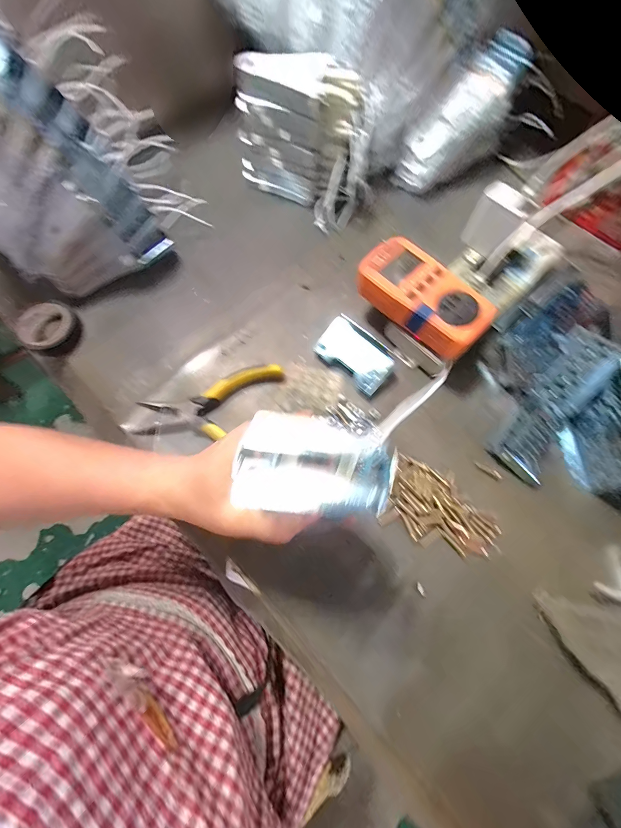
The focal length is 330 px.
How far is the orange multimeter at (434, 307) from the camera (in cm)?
32.4
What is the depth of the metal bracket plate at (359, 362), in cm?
35.7
